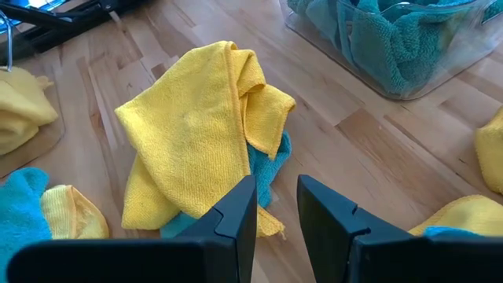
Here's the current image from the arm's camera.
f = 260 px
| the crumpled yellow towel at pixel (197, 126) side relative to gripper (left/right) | left |
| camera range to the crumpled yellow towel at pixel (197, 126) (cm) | 24 |
